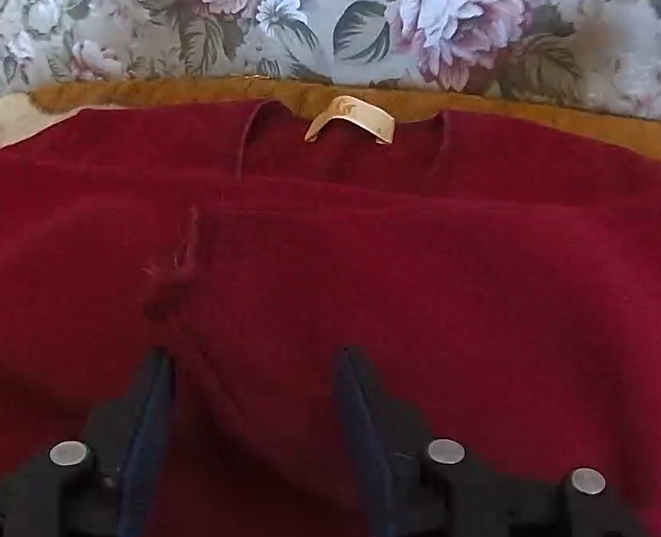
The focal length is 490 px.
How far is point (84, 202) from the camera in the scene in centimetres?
18.8

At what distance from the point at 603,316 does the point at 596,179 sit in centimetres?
7.8

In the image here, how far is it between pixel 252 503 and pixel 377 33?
24.6cm

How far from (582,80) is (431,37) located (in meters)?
0.09

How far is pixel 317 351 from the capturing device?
13.5 centimetres

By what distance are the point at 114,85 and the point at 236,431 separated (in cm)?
29.4

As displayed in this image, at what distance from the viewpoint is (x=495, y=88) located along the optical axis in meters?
0.26

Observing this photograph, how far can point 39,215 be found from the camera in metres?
0.19

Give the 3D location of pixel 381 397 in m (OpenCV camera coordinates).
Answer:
(0.011, 0.027, 0.099)

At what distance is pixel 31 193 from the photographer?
202mm

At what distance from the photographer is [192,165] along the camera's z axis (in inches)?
8.59

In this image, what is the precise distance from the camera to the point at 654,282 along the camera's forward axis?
13.4 centimetres

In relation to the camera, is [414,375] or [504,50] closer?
[414,375]

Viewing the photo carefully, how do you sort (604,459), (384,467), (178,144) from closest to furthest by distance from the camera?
1. (384,467)
2. (604,459)
3. (178,144)

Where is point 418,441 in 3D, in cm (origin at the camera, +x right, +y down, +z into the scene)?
(1.7, 3.2, 8.7)

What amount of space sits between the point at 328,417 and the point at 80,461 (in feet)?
0.22

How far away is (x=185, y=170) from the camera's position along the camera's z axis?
0.693ft

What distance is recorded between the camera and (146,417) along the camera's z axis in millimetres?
88

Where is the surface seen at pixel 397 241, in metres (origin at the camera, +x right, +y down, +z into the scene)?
(0.022, -0.008, 0.156)

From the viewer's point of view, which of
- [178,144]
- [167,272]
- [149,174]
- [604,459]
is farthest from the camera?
[178,144]

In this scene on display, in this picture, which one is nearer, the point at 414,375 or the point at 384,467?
the point at 384,467

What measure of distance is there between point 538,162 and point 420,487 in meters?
0.16

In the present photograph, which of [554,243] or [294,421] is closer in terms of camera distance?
[294,421]
